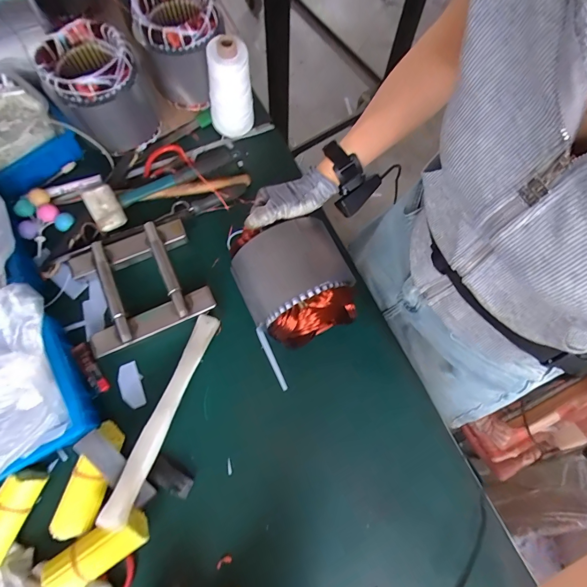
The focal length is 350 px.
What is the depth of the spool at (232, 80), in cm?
64.6
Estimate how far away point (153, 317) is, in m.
0.541
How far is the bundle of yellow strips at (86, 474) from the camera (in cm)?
48.5
